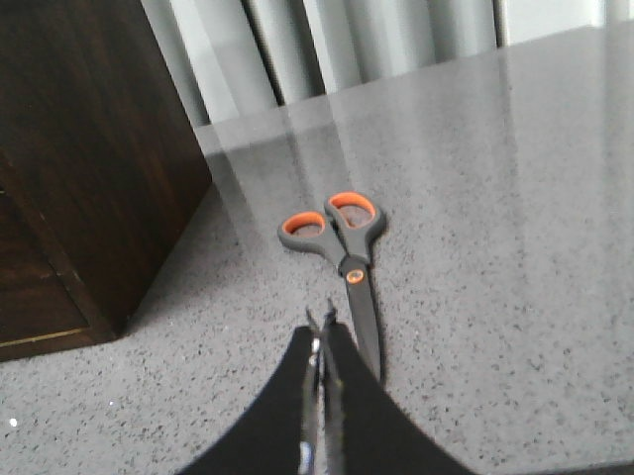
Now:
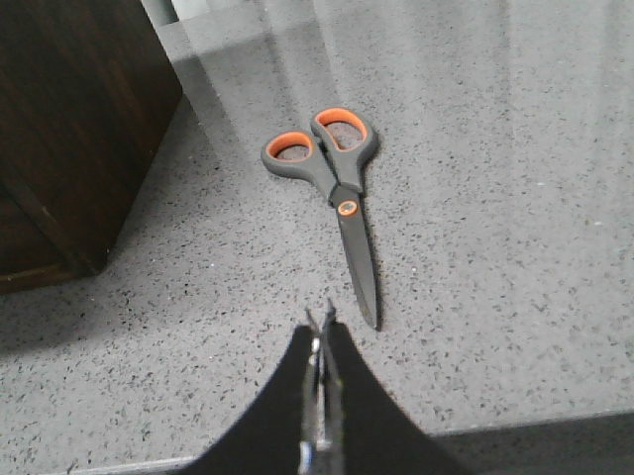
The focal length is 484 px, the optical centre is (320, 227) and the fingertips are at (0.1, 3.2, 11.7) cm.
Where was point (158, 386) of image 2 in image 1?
[167, 438]
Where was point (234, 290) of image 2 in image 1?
[245, 350]
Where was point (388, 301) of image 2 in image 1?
[392, 360]
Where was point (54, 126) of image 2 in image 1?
[94, 200]
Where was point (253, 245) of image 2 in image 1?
[265, 310]
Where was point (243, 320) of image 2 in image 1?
[252, 377]
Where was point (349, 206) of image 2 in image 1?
[357, 275]
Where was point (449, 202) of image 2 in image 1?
[450, 273]
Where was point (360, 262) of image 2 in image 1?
[365, 324]
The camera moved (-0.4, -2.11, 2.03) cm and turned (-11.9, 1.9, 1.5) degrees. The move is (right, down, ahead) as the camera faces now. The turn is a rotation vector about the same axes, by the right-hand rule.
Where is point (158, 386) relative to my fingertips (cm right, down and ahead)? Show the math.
Match in image 1: (167, 438)
Lens distortion: small
Without the rotation = (167, 438) rotated by (11.9, -1.9, -1.5) degrees = (164, 332)
Shift in y = 332 - 386 = -54 px
Pixels from centre = 332 - 227 = 105 px
Depth = (focal length × move down - pixels from centre × move ahead) / shift = (484 × (-2.11) - 105 × 2.03) / (-54) = (-1021.24 - 213.15) / (-54) = -1234.39 / (-54) = 22.9 cm
Right of the camera = (x - centre x) × depth / focal length = (158 - 320) × 22.9 / 484 = -7.7 cm
Down from the camera = (y - centre y) × depth / focal length = (386 - 227) × 22.9 / 484 = 7.5 cm
From the fingertips = (right, down, depth) - fingertips = (-7.7, 7.5, 22.9) - (0.1, 3.2, 11.7) = (-7.8, 4.3, 11.2) cm
Between the fingers? no
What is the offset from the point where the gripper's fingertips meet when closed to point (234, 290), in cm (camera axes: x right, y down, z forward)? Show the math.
Match in image 1: (245, 350)
Lens distortion: small
Without the rotation = (245, 350) rotated by (11.9, -1.9, -1.5) degrees = (233, 249)
Shift in y = 249 - 290 = -41 px
Pixels from centre = 249 - 227 = 22 px
Depth = (focal length × move down - pixels from centre × move ahead) / shift = (484 × (-2.11) - 22 × 2.03) / (-41) = (-1021.24 - 44.66) / (-41) = -1065.9 / (-41) = 26.0 cm
Right of the camera = (x - centre x) × depth / focal length = (234 - 320) × 26.0 / 484 = -4.6 cm
Down from the camera = (y - centre y) × depth / focal length = (290 - 227) × 26.0 / 484 = 3.4 cm
From the fingertips = (right, down, depth) - fingertips = (-4.6, 3.4, 26.0) - (0.1, 3.2, 11.7) = (-4.7, 0.2, 14.3) cm
Between the fingers? no
